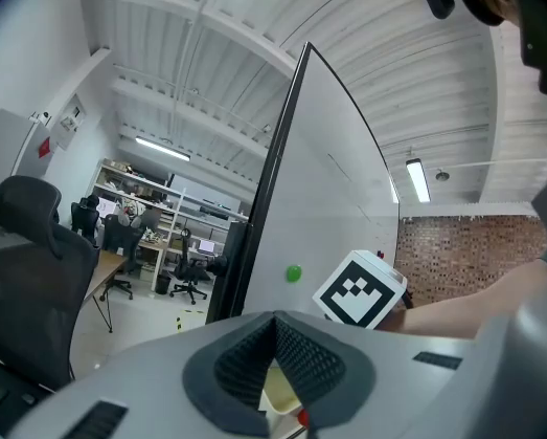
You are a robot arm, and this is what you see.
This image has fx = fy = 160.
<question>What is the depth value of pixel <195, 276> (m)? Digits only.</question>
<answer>2.489</answer>
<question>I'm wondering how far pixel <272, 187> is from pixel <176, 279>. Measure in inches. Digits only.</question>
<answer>139.2</answer>
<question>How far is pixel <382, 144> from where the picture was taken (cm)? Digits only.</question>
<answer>211.4</answer>
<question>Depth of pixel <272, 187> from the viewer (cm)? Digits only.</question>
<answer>24.1</answer>
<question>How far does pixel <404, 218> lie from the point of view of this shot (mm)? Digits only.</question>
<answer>3118</answer>
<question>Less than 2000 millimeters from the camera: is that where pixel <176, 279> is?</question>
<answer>nope</answer>
